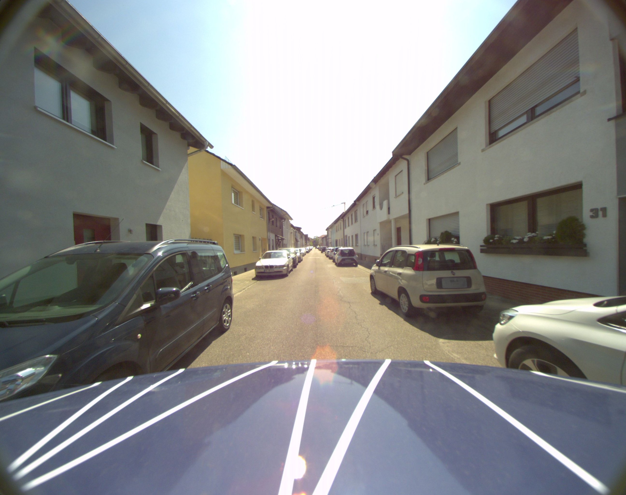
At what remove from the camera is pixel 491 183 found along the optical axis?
19.5ft

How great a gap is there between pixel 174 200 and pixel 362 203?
59.3 ft

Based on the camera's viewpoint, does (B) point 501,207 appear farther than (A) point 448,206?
No

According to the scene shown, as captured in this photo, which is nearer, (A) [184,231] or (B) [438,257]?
(B) [438,257]

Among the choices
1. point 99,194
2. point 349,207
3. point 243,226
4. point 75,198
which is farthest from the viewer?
point 349,207

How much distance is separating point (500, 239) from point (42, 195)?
34.2 feet

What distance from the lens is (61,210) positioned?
420cm

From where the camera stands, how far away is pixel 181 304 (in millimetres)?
2856

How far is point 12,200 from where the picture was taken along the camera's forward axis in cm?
351

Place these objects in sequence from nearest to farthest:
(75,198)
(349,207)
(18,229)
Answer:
(18,229)
(75,198)
(349,207)

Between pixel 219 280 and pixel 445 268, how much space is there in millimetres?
4725

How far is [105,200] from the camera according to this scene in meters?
5.07

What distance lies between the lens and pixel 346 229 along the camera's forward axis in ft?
114

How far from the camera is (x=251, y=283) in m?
10.8

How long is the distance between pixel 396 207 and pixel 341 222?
87.0 feet

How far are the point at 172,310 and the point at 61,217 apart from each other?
12.7 feet

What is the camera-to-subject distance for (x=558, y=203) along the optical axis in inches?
191

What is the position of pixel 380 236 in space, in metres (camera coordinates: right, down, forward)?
(5.02, -1.00, 16.54)

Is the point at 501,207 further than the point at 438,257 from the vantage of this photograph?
Yes

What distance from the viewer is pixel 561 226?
4757 millimetres

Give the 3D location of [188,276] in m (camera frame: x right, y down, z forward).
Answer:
(-1.84, 0.39, 3.21)

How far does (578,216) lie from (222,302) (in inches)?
285

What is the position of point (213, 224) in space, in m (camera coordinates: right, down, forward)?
(-5.09, -1.28, 11.05)
